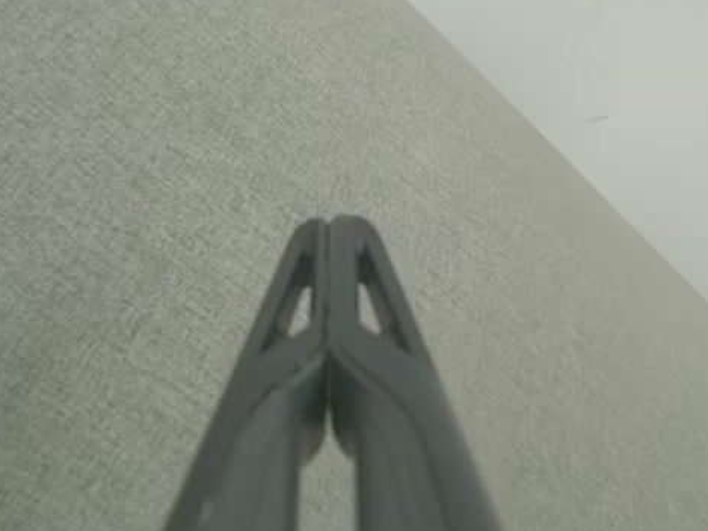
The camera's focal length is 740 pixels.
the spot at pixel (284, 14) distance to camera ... 29.5cm
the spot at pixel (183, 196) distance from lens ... 20.5cm
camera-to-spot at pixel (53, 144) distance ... 18.4cm
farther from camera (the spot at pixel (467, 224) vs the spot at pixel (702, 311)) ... The spot at pixel (702, 311)
